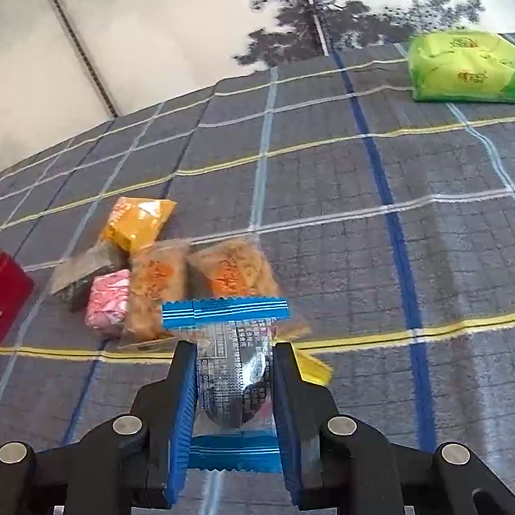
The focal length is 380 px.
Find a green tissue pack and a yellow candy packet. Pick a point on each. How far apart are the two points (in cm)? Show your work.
Green tissue pack: at (451, 65), depth ≈ 30.8 cm
Yellow candy packet: at (135, 221), depth ≈ 32.3 cm
Gap in the image plane ≈ 35.1 cm
Depth gap = 32.3 − 30.8 = 1.5 cm
Straight-line distance = √(gap in the image plane² + depth gap²) = √(35.1² + 1.5²) = 35.1 cm
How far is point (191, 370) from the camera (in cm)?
10.2
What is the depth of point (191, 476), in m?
0.174
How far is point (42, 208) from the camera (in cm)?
49.8
